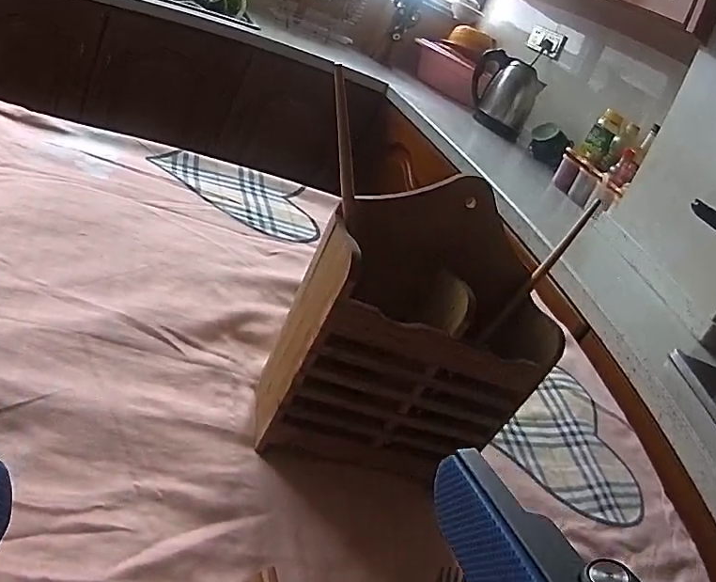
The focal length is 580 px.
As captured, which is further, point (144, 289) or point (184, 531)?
point (144, 289)

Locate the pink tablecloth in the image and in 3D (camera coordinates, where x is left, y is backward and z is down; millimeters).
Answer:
(58, 338), at (181, -319, 30)

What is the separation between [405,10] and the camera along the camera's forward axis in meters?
1.718

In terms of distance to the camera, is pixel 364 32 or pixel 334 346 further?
pixel 364 32

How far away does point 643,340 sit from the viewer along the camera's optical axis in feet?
2.319

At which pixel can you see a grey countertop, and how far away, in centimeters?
(528, 205), 99.4 centimeters

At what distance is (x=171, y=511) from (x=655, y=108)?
1.486m

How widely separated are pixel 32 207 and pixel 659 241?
103.8cm

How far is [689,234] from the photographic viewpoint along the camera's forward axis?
0.946 m

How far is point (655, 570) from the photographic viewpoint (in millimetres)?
413

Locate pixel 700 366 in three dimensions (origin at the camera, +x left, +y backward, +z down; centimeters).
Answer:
(-49.9, -72.1, 10.1)

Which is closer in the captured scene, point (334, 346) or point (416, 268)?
point (334, 346)

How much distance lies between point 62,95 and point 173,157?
0.848 metres

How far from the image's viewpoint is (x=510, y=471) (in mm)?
439

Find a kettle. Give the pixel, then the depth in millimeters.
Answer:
(504, 89), 1568 millimeters

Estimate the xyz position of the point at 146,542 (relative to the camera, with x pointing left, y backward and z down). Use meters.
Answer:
(0.097, -0.246, 0.122)

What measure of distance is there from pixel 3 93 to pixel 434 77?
1282mm

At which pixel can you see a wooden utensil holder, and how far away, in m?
[410,338], 0.306 m

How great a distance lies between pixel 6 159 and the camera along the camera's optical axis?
456mm

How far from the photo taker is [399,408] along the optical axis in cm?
33.5

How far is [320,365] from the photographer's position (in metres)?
0.308
